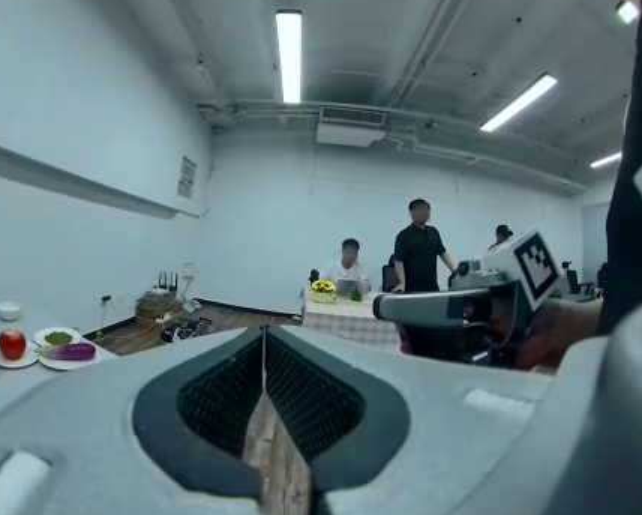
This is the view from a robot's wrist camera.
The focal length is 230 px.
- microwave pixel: Not in frame.
- depth reading for the eggplant: 0.38 metres.
